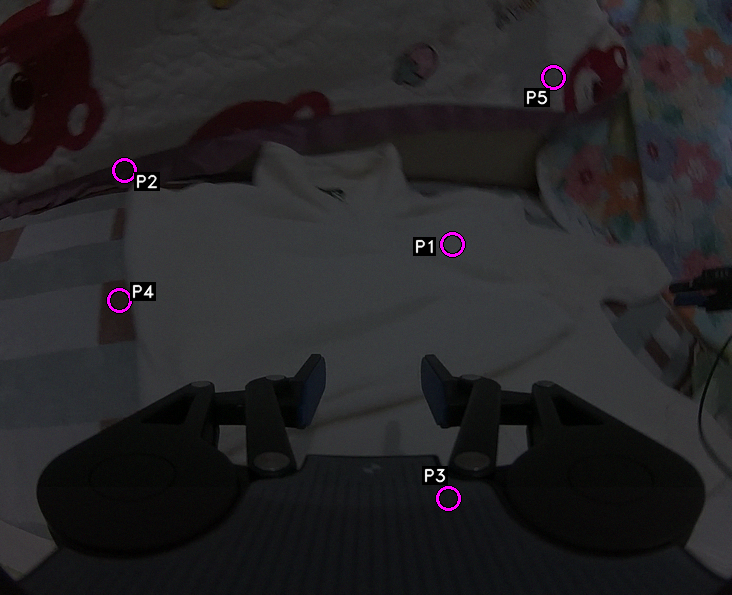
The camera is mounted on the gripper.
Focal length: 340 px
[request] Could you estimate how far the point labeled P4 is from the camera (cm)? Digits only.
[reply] 23.3
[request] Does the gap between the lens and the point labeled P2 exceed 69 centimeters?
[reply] no
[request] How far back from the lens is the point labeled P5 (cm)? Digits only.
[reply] 49.0
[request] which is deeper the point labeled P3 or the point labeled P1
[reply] point labeled P1
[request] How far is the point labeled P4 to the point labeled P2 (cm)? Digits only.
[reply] 20.7
